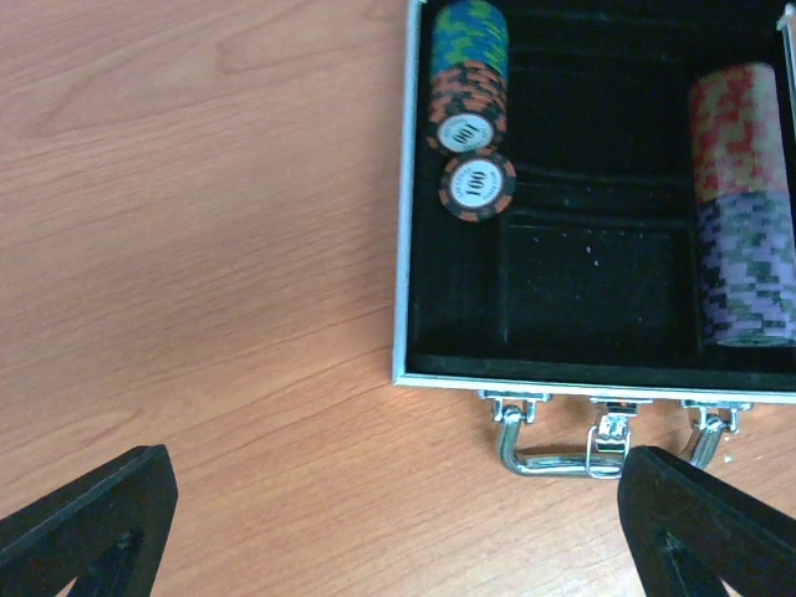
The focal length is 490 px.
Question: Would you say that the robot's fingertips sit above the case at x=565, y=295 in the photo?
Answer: No.

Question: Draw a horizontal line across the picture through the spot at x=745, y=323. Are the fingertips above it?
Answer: No.

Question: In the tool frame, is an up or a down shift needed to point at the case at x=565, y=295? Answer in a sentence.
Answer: It's down in the gripper's frame.

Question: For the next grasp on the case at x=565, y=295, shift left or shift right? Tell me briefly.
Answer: Easy: right.

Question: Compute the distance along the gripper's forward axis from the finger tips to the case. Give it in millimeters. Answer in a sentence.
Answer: The case is 163mm ahead.

